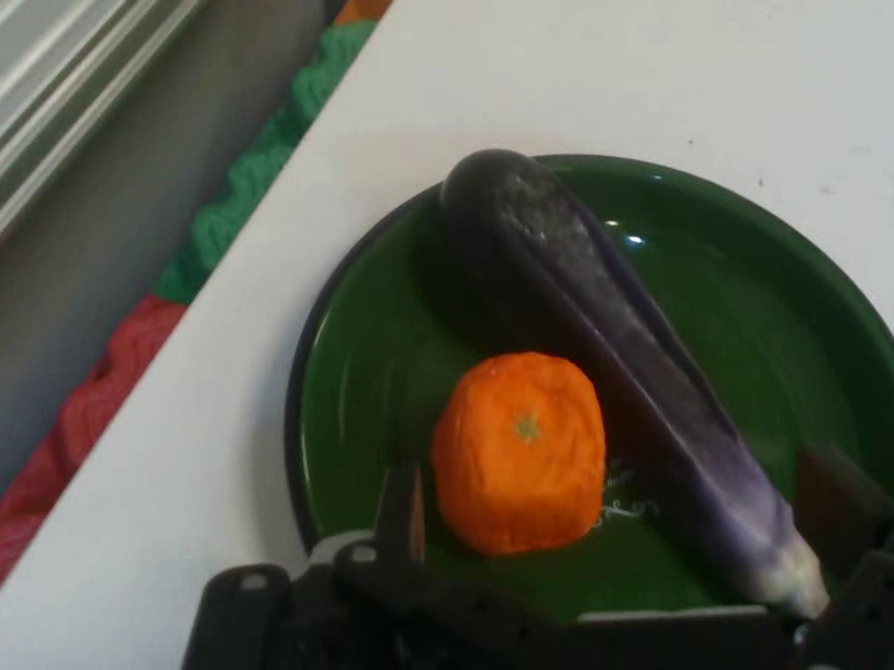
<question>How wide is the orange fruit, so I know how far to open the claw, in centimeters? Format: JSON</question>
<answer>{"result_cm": 6.0}</answer>
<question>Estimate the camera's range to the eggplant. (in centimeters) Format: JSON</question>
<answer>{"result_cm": 28.8}</answer>
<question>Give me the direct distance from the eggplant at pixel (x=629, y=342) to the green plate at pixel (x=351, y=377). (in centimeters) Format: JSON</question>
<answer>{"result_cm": 9.8}</answer>
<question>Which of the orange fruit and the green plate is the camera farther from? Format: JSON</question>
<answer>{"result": "green plate"}</answer>
